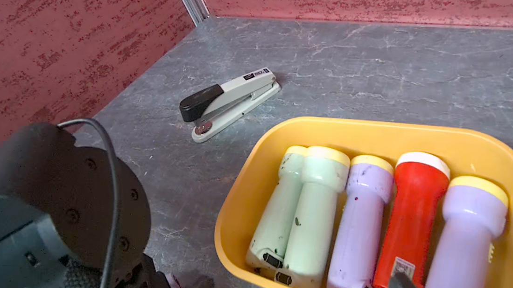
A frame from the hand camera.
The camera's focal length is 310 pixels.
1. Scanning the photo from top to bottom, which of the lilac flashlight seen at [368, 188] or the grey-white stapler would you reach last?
The lilac flashlight
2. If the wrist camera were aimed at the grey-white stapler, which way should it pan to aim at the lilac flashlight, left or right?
Right
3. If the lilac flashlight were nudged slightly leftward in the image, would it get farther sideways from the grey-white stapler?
No
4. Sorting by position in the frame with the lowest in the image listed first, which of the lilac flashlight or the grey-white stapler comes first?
The lilac flashlight
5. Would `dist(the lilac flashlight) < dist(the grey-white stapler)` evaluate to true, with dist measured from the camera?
Yes
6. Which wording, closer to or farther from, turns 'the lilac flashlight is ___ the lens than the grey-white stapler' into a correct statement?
Closer to
